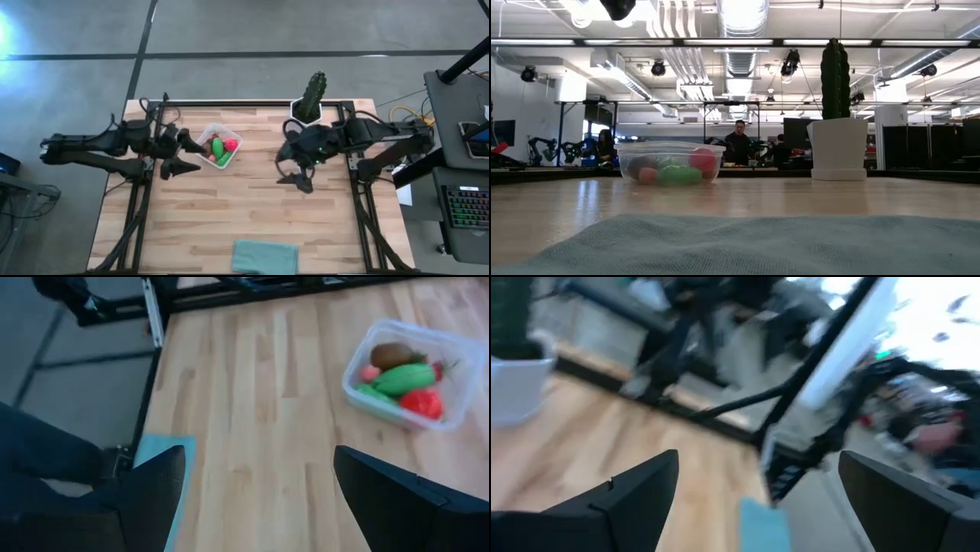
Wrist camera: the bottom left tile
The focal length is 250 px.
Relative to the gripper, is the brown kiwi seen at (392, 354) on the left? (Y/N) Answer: N
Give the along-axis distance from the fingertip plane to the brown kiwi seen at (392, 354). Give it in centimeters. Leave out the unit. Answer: 35.5
